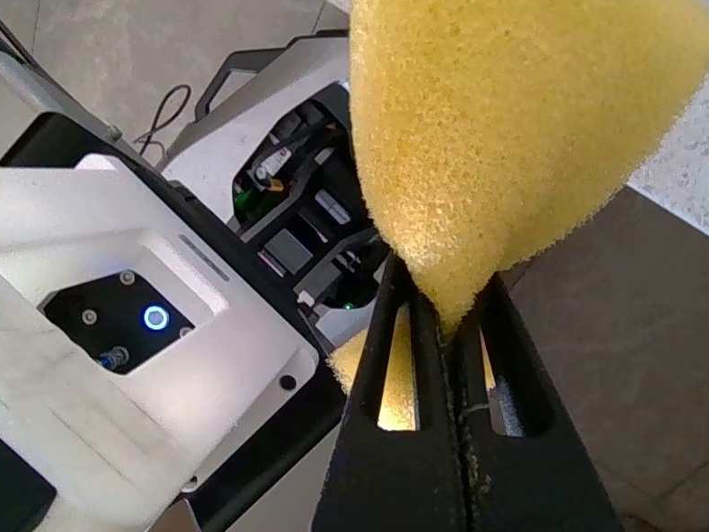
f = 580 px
Quick one: depth of the spot at column 667, row 495? A rough figure will do. roughly 1342 mm
Compute the norm of the vector from the spot at column 187, row 340 to the spot at column 286, row 242. A rough figure will do. roughly 825 mm
Compare the depth of the spot at column 187, row 340 and the spot at column 346, row 166. Which is farther? the spot at column 346, row 166
What's the depth to the spot at column 287, row 147? A rough figure will do. roughly 1100 mm
Depth estimate for the spot at column 286, row 242, please. A rough figure will do. roughly 1090 mm
Camera-to-spot at column 611, row 331 range? A rough figure will do. roughly 1235 mm
Tell me how far it is between the spot at column 346, row 166 and the spot at column 697, row 442. A rough figure will do. roughly 1010 mm
What's the distance from my viewpoint to the spot at column 697, row 442? A rough figure will do. roughly 1268 mm
